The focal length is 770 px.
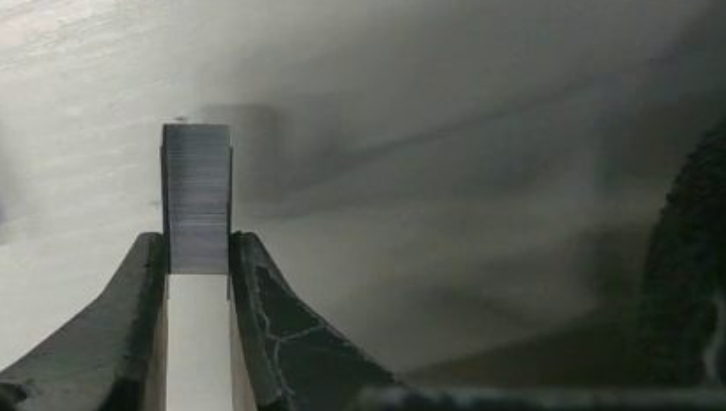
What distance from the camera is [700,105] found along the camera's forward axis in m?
0.155

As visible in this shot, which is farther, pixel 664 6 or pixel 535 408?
pixel 664 6

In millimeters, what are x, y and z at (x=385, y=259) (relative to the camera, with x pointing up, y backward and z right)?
(-11, -170, 4)

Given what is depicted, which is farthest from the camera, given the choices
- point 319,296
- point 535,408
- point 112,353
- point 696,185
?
point 319,296

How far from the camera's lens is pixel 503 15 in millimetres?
141

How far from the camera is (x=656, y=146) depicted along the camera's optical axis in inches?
6.28

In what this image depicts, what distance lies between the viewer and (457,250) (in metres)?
0.170

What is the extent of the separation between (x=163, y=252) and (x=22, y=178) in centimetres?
4.4

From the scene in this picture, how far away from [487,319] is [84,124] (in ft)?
0.325

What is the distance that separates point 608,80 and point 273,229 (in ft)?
0.230

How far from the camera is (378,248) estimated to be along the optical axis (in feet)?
0.552

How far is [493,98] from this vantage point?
15.0 centimetres

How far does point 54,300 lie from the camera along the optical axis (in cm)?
16.9

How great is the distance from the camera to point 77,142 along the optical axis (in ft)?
0.480

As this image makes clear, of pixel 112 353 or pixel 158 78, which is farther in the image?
pixel 158 78

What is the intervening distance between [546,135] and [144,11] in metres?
0.080

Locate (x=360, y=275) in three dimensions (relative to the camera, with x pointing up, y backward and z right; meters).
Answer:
(-0.015, -0.172, -0.001)

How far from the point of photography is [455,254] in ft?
0.561

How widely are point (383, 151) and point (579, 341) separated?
0.227 feet

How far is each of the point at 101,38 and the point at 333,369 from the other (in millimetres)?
83

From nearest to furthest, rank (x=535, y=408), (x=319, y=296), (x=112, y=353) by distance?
(x=535, y=408), (x=112, y=353), (x=319, y=296)

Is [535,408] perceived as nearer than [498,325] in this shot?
Yes

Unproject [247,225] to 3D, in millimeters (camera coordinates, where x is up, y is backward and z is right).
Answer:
(-4, -161, -25)
